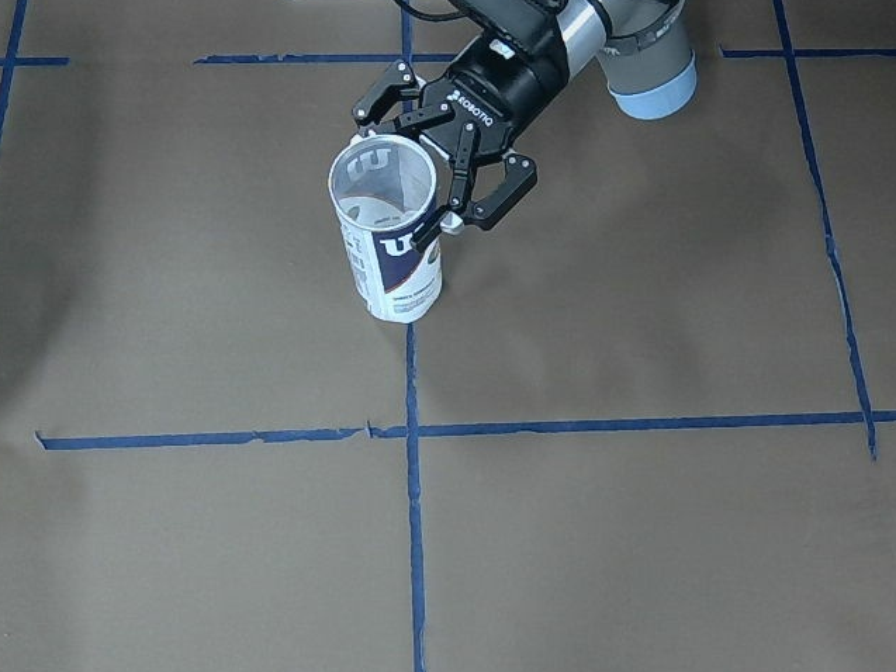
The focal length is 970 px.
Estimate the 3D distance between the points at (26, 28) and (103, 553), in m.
0.55
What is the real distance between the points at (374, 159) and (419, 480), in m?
0.27
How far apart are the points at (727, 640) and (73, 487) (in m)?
0.55
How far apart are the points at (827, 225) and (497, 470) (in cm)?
41.0
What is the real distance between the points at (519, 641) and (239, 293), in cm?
39.0
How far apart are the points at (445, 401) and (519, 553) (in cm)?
14.4
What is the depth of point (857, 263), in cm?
92.2
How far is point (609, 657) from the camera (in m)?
0.77
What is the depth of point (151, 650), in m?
0.76
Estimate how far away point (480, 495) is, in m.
0.81
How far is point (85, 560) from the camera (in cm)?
77.9
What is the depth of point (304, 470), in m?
0.81
